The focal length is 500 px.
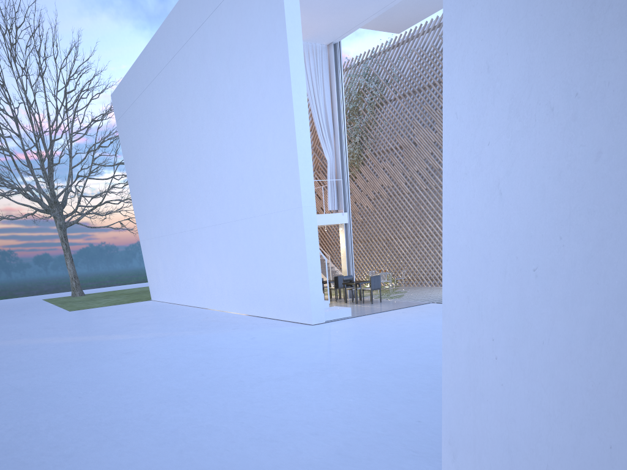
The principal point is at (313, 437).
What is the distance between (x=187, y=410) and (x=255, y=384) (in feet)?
2.25

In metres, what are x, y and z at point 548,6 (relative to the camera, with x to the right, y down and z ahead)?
(0.60, -1.10, 1.28)

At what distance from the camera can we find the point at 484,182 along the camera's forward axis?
1.57 m

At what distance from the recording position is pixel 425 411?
9.77ft

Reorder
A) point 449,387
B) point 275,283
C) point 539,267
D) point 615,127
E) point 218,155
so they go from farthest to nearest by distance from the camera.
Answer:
point 218,155 → point 275,283 → point 449,387 → point 539,267 → point 615,127

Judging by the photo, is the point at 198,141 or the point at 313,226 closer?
the point at 313,226

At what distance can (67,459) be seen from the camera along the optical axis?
2.77m

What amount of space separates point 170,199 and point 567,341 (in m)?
9.79

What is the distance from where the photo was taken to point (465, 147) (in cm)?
160

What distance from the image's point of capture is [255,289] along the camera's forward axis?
755 cm

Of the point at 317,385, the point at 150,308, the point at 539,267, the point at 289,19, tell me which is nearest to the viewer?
the point at 539,267

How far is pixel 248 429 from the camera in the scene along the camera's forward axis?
2.97 metres

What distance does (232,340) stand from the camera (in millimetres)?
5923

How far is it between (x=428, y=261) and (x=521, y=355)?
8.54 m

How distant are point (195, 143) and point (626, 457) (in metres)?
8.53

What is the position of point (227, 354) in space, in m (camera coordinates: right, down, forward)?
(-0.88, -0.85, 5.15)

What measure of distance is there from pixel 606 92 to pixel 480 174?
0.40m

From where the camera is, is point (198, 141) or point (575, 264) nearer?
point (575, 264)

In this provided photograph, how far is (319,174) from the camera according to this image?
1105cm

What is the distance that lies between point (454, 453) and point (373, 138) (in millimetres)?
9585

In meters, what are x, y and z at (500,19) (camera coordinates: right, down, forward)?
(0.52, -1.16, 1.40)

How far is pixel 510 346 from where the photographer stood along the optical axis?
5.41 feet
